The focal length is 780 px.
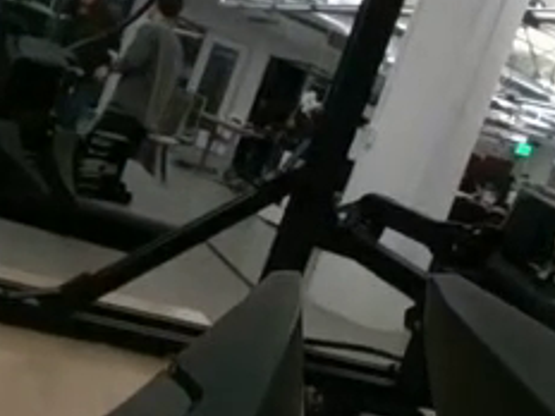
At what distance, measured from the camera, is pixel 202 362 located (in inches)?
3.06

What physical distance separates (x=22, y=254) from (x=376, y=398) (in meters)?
0.466

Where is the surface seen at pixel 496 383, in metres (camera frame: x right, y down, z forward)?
(0.022, 0.018, 0.079)

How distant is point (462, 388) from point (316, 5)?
475.0cm

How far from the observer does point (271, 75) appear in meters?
4.649

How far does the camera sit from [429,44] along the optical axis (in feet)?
12.800

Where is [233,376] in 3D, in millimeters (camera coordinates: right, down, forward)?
(-4, 16, 74)

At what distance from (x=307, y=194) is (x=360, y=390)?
270mm

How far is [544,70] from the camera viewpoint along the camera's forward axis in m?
4.958

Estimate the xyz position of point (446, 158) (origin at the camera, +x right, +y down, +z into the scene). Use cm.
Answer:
(84.0, -24.7, 384.1)

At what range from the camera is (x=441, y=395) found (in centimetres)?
9.7

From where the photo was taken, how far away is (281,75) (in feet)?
15.223

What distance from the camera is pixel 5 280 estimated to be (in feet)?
2.133

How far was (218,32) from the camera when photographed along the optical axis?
470.4cm

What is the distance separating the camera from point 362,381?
937 mm
